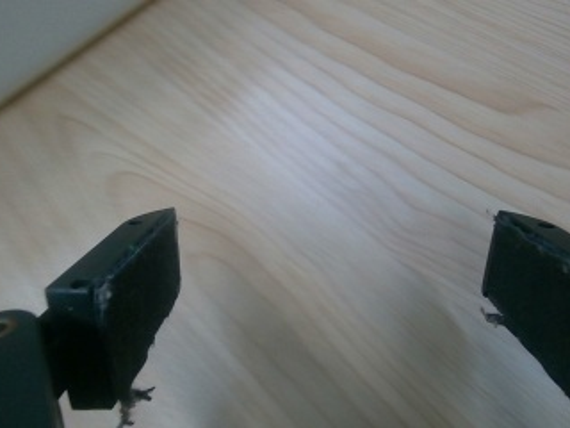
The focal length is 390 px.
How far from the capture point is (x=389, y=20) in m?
0.17

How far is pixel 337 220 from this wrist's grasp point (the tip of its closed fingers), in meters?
0.02

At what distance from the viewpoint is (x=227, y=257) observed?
13.4 centimetres

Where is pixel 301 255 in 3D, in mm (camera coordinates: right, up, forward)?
(6, -14, 131)

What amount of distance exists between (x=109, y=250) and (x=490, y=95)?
0.15m

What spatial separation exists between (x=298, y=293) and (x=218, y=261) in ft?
0.10

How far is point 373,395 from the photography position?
109 millimetres

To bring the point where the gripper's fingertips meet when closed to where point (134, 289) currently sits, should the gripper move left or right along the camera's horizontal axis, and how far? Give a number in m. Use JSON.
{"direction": "left", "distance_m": 0.040}

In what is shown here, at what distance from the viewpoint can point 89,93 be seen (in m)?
0.18

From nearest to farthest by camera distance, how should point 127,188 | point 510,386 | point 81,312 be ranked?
point 81,312 → point 510,386 → point 127,188

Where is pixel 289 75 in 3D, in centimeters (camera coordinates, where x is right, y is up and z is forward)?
(0.2, 6.0, 16.8)

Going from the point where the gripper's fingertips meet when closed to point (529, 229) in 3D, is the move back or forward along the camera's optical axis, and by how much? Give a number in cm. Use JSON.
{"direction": "back", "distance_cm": 3.3}

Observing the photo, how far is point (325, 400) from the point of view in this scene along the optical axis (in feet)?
0.36

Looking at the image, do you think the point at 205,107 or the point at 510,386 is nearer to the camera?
the point at 510,386

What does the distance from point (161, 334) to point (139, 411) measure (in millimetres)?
23

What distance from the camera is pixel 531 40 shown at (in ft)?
0.52

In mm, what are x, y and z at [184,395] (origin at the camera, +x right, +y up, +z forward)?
(-30, -54, 116)

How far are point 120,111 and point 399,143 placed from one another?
4.77 inches

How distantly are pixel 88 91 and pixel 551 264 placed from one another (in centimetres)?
19.2

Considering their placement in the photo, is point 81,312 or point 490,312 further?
point 490,312

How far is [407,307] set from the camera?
0.12 meters

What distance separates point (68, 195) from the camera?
15.6 cm

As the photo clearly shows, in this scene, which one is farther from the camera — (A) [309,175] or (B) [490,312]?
(A) [309,175]

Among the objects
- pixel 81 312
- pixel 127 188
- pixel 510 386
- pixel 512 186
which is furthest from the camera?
pixel 127 188

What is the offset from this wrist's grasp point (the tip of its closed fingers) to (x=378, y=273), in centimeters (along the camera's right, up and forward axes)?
(1.9, -1.3, 1.2)

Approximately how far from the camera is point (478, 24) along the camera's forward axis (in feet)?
0.55

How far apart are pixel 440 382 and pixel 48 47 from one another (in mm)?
216
